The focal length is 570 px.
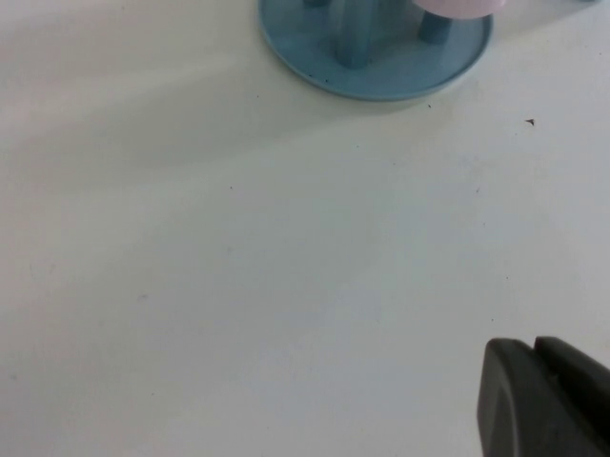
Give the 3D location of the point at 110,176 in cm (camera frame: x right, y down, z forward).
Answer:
(-13.3, -4.2, 40.2)

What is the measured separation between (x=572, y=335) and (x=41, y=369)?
0.313m

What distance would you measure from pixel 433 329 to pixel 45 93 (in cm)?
33.2

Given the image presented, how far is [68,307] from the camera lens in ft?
1.164

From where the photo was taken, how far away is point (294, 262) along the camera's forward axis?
0.369m

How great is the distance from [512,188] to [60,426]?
0.320 meters

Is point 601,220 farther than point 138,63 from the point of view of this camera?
No

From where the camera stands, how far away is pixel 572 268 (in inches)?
14.57

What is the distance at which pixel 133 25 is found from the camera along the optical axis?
1.560 feet

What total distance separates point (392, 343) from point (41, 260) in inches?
8.95

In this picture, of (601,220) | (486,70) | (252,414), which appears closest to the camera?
(252,414)

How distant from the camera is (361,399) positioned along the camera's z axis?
0.327 metres

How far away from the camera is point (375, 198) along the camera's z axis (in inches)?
15.50

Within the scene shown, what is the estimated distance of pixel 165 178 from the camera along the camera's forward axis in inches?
15.77

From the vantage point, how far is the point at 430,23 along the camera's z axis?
45.1cm

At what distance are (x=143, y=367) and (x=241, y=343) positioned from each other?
0.190 feet

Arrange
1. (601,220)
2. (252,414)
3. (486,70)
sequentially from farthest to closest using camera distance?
(486,70) → (601,220) → (252,414)

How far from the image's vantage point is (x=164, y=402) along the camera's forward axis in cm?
32.6

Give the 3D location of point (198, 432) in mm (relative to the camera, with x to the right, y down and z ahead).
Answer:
(-56, 108, 318)

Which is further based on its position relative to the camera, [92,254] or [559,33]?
[559,33]

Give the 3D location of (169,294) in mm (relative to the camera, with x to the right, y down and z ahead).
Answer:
(-82, 36, 358)

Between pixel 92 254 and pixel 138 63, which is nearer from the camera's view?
pixel 92 254

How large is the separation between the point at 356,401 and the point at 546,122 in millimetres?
254
